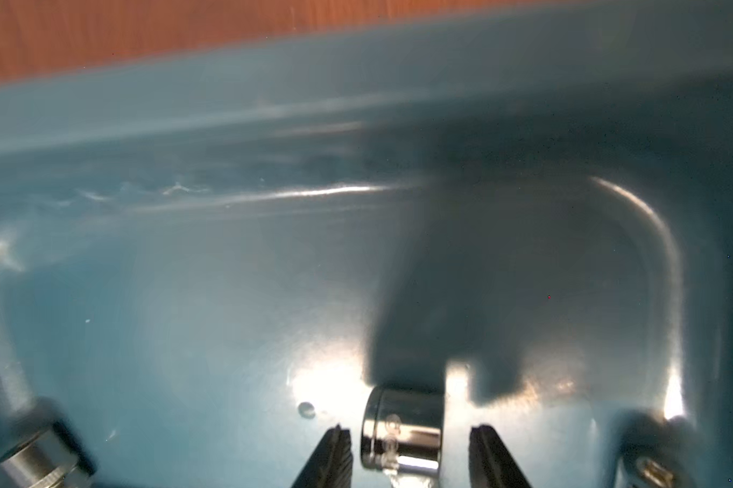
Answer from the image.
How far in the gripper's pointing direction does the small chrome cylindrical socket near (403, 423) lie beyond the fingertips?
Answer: 0.2 inches
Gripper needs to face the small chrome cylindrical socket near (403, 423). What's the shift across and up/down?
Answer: left by 0.2 inches, then up by 0.2 inches
